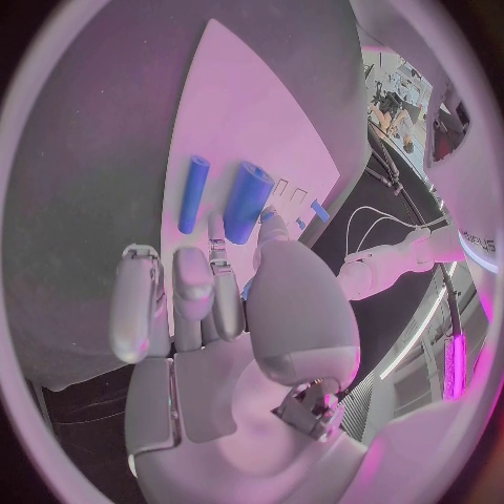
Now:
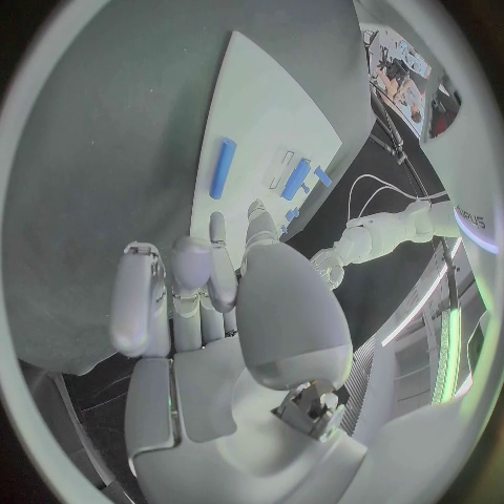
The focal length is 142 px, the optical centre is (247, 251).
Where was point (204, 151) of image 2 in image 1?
[169, 171]
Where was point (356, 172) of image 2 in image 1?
[353, 206]
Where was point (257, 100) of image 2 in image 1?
[241, 110]
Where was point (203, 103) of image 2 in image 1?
[167, 108]
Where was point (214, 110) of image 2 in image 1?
[182, 118]
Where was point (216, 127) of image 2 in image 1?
[185, 140]
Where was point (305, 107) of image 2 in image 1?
[300, 128]
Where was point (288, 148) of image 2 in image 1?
[281, 176]
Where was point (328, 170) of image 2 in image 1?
[325, 204]
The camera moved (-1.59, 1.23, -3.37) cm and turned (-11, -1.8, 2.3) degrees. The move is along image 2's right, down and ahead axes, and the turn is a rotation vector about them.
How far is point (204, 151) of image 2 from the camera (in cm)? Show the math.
Same point in image 1: (169, 171)
Lens distortion: too large to triangulate
Depth by eye ≈ 11.0 cm
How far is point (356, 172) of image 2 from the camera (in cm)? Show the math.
Same point in image 1: (353, 206)
Lens distortion: too large to triangulate
Depth by eye ≈ 57.5 cm
